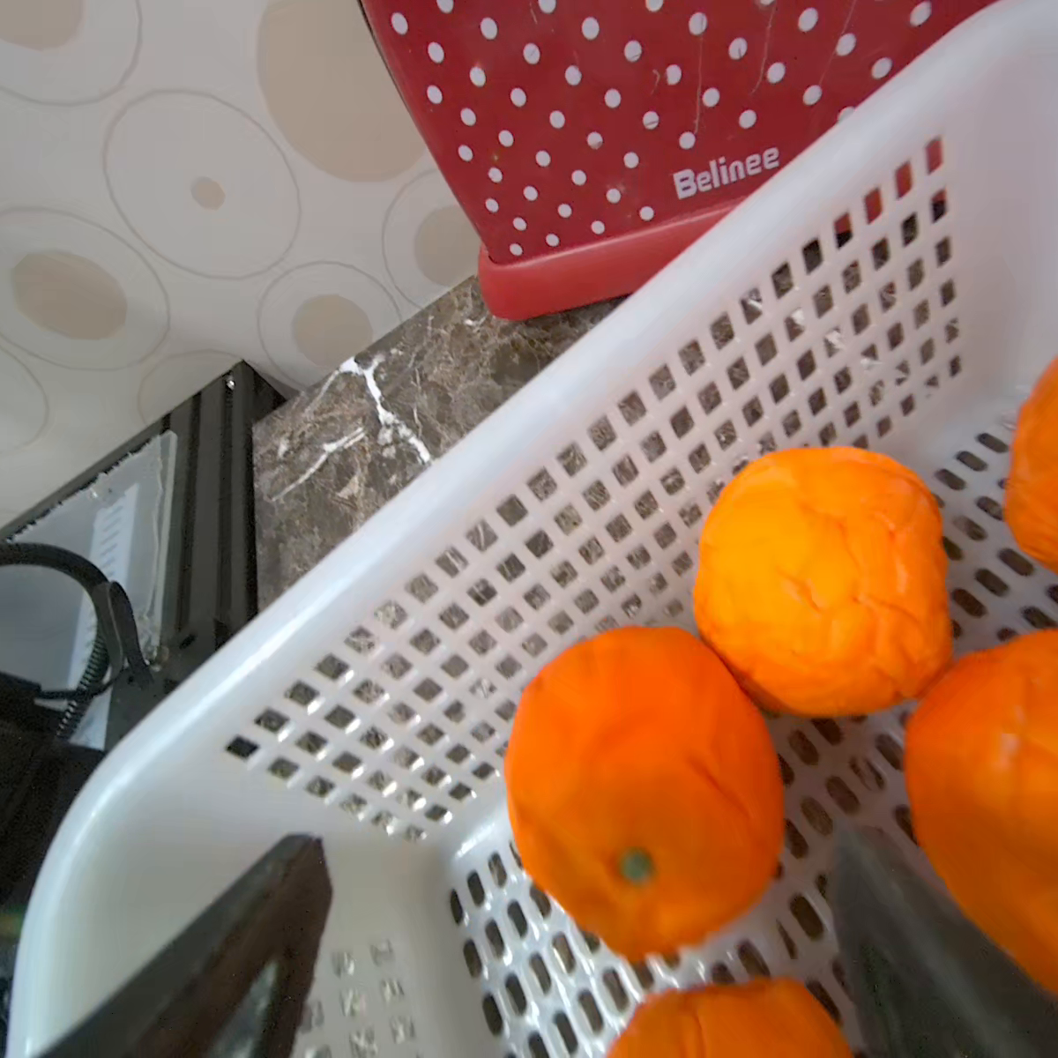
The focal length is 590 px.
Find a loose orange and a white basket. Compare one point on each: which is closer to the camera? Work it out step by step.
Loose orange: pixel (638, 789), depth ≈ 12.4 cm
White basket: pixel (371, 549), depth ≈ 14.6 cm
Comparison: 12.4 < 14.6
Answer: loose orange
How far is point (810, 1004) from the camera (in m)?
0.125
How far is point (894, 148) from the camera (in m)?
0.146
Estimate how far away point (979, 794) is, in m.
0.114
